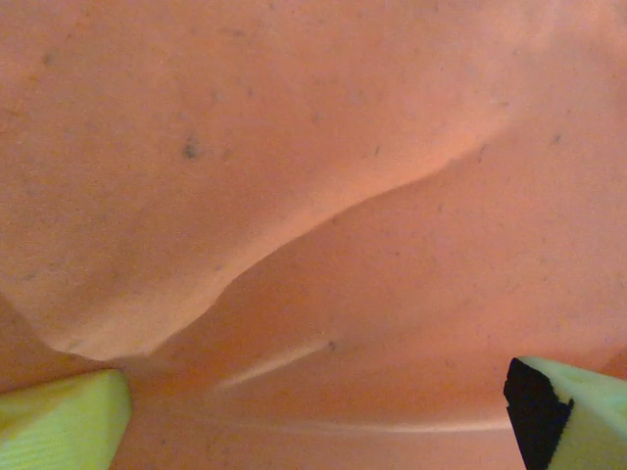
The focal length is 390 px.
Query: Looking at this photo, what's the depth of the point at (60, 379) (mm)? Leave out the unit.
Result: 85
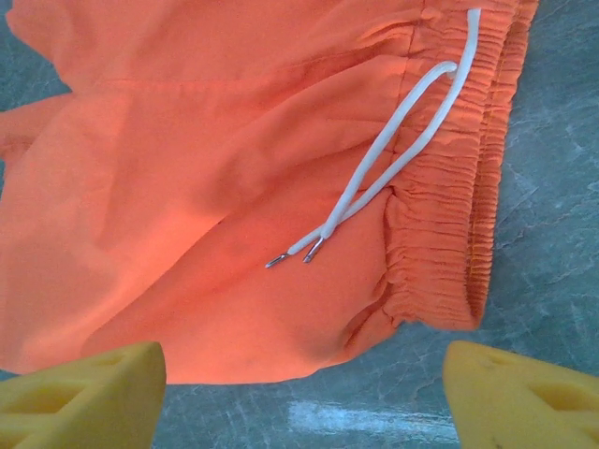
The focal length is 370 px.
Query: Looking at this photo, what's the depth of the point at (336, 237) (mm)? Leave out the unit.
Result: 190
